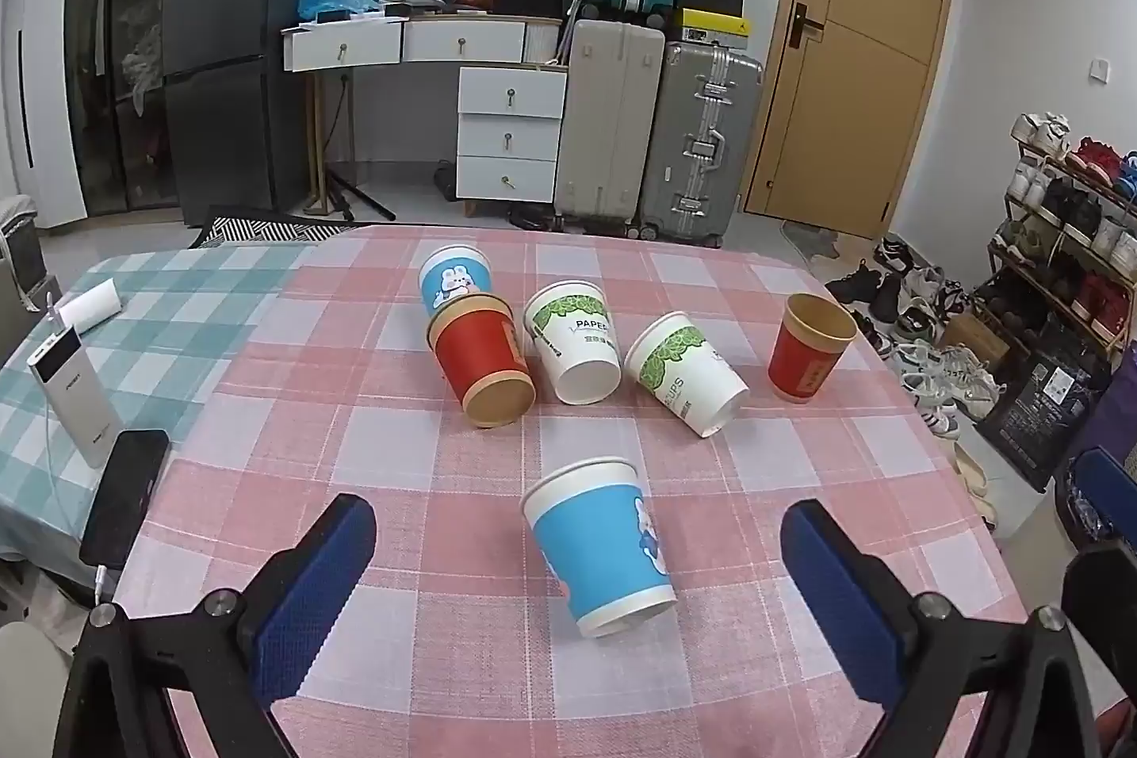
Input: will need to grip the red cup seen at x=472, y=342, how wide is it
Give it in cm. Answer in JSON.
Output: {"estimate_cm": 5.9}
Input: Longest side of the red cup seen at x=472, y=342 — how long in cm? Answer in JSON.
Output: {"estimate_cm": 10.4}
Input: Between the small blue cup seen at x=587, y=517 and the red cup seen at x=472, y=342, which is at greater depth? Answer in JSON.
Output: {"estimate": "red cup"}
